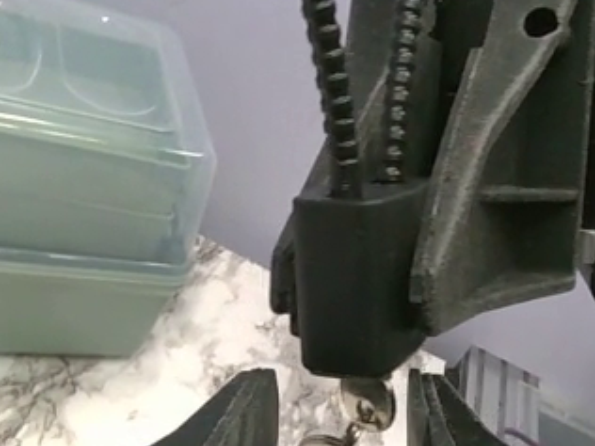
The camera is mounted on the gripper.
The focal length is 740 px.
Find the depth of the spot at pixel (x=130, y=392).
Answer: 23.6 inches
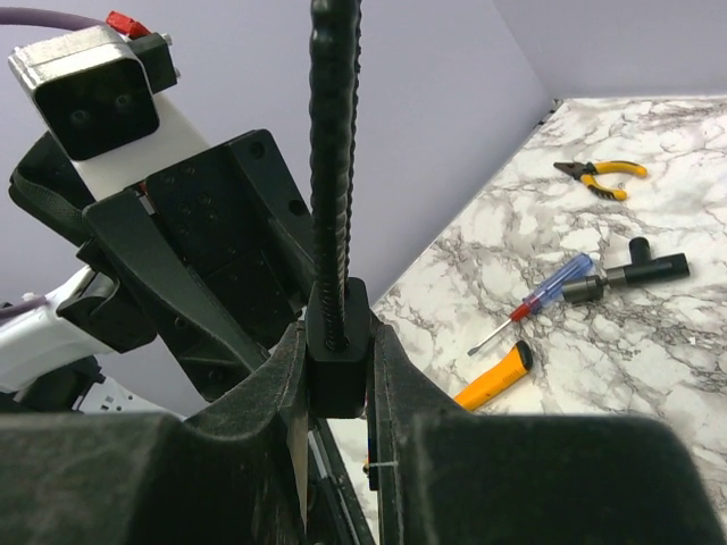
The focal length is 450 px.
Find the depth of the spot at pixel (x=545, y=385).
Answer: 19.6 inches
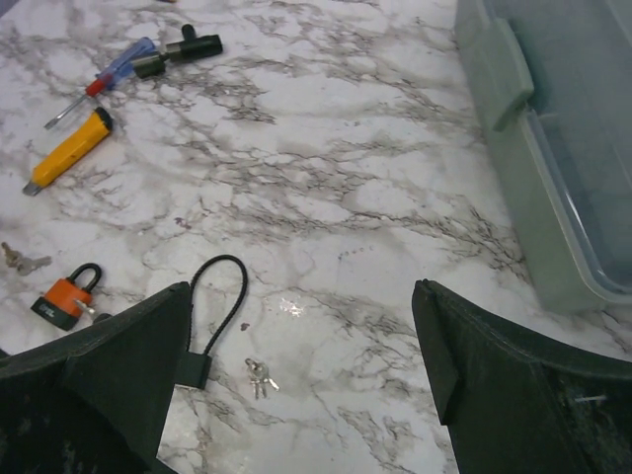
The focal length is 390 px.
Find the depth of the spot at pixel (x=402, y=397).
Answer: 13.8 inches
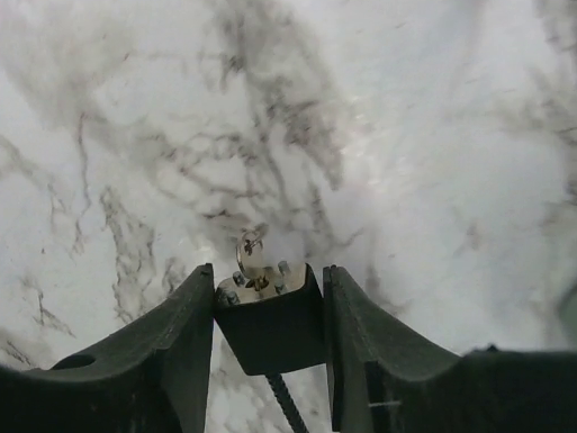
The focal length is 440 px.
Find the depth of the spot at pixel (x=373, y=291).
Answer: 8.1 inches
